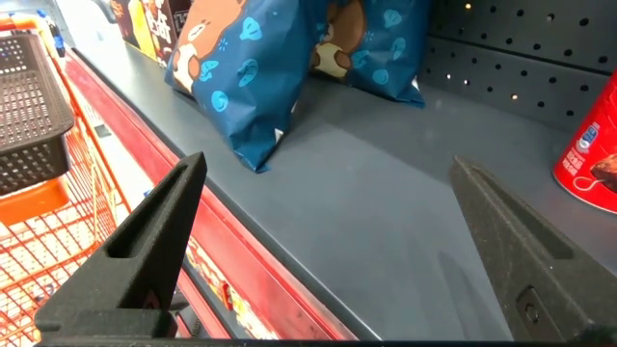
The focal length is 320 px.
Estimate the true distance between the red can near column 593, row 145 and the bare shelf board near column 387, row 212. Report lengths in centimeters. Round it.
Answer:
Around 16 centimeters.
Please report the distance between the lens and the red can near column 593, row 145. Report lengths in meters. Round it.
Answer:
0.23 meters.
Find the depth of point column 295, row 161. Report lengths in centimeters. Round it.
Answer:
I'd say 27 centimeters.
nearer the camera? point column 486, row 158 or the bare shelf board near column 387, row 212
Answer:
The closer one is the bare shelf board near column 387, row 212.
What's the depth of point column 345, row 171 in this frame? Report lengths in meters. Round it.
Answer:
Around 0.26 meters.
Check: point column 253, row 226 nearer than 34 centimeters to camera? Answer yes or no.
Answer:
yes
